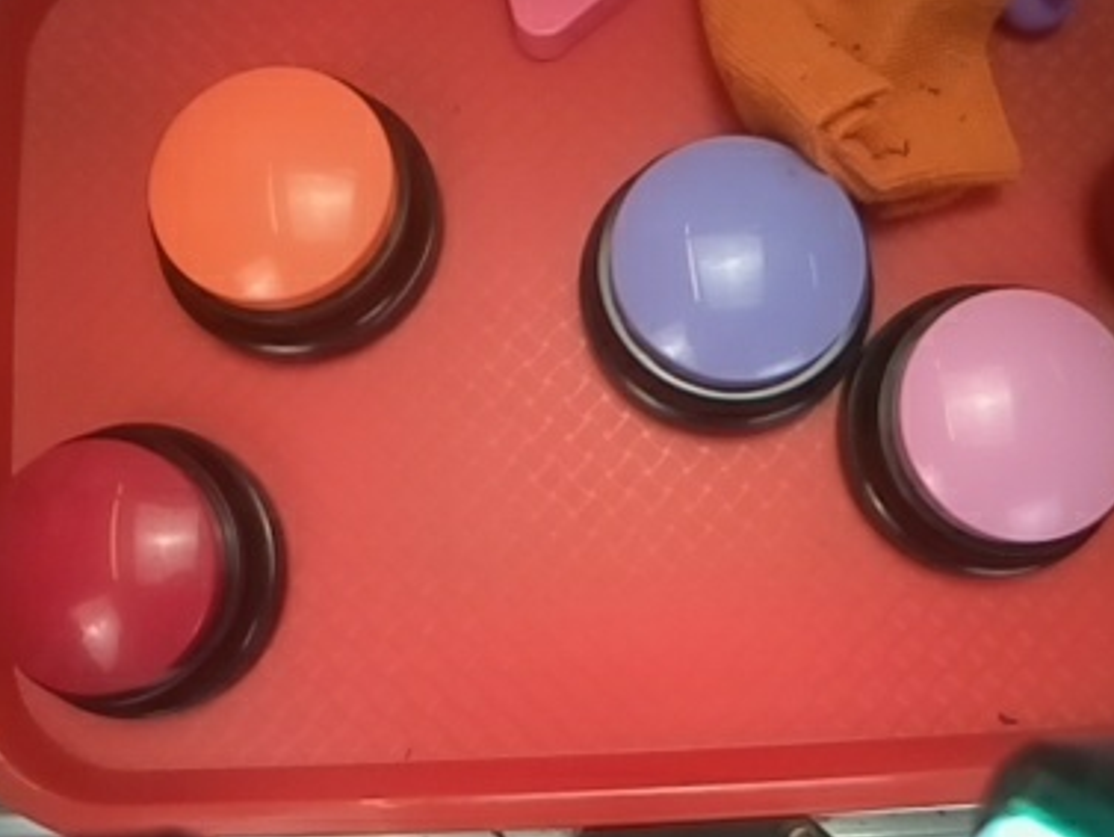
Would a 1.2 in slot accommodate the orange button widthwise?
No.
Checking: how far is the orange button from my camera right now? Measure in inches.
10.7 in.
